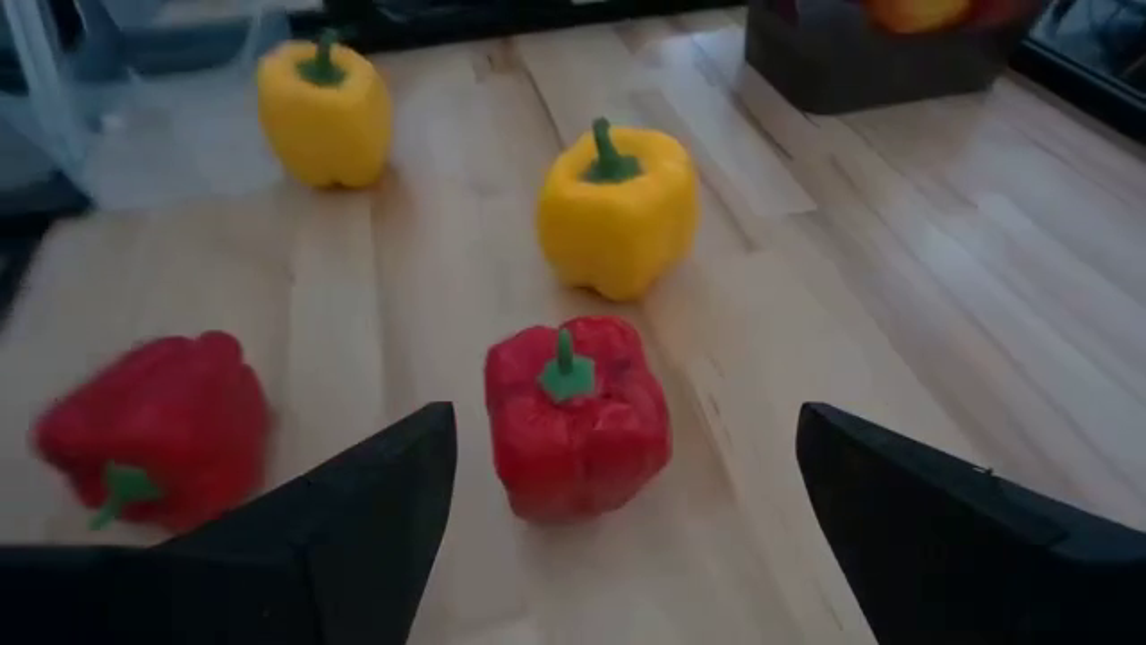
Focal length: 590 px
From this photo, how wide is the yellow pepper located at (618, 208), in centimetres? 7.8 centimetres or so.
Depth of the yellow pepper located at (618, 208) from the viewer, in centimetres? Depth: 25.7 centimetres.
